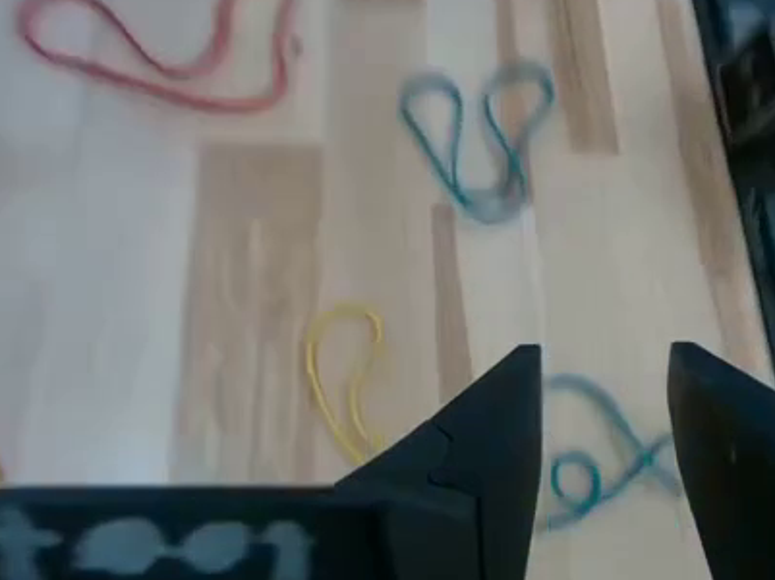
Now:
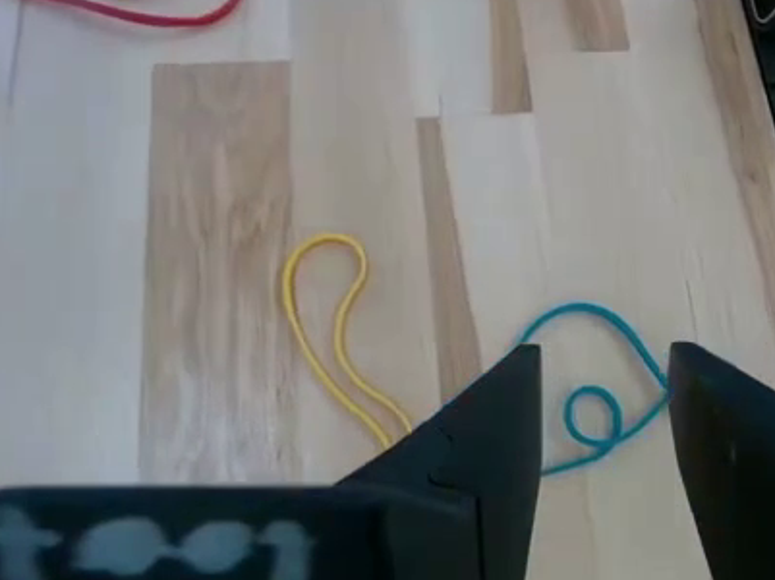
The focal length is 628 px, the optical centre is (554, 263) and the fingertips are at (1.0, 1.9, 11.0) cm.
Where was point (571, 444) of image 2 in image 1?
[556, 502]
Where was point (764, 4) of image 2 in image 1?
[737, 125]
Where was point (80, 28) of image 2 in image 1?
[136, 105]
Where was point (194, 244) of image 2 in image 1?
[226, 307]
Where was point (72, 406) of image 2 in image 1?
[107, 450]
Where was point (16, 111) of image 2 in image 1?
[71, 177]
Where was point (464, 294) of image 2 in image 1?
[467, 364]
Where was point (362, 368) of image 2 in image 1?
[373, 426]
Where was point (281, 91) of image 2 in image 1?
[313, 174]
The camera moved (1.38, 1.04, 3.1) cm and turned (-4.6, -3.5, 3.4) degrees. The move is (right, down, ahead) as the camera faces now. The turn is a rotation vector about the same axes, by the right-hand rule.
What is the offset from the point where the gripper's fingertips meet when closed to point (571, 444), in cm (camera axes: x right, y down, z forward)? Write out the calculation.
Same point in image 1: (556, 502)
Lens distortion: small
Corrected for the turn = (556, 502) rotated by (4.6, 3.5, -3.4) degrees = (606, 445)
Shift in x = 606 − 571 = 35 px
Pixels from centre = 606 − 554 = 52 px
Depth = (focal length × move right − pixels from centre × move ahead) / shift = (628 × 1.38 − 52 × 3.1) / 35 = (866.64 − 161.2) / 35 = 705.44 / 35 = 20.2 cm
Right of the camera = (x − centre x) × depth / focal length = (571 − 554) × 20.2 / 628 = 0.5 cm
Down from the camera = (y − centre y) × depth / focal length = (444 − 263) × 20.2 / 628 = 5.8 cm
From the fingertips = (right, down, depth) − fingertips = (0.5, 5.8, 20.2) − (1.0, 1.9, 11.0) = (-0.5, 3.9, 9.2) cm
Would closing now pinch that exact spot? no
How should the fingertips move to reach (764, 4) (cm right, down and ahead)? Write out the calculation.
Same point in image 1: (737, 125)
Lens distortion: small
Corrected for the turn = (737, 125) rotated by (4.6, 3.5, -3.4) degrees = (774, 55)
Shift in y = 55 − 4 = 51 px
Pixels from centre = 55 − 263 = -208 px
Depth = (focal length × move down − pixels from centre × move ahead) / shift = (628 × 1.04 − (-208) × 3.1) / 51 = (653.12 − (-644.8)) / 51 = 1297.92 / 51 = 25.4 cm
Right of the camera = (x − centre x) × depth / focal length = (764 − 554) × 25.4 / 628 = 8.5 cm
Down from the camera = (y − centre y) × depth / focal length = (4 − 263) × 25.4 / 628 = -10.5 cm
From the fingertips = (right, down, depth) − fingertips = (8.5, -10.5, 25.4) − (1.0, 1.9, 11.0) = (7.5, -12.4, 14.4) cm
Would closing now pinch that exact spot? no
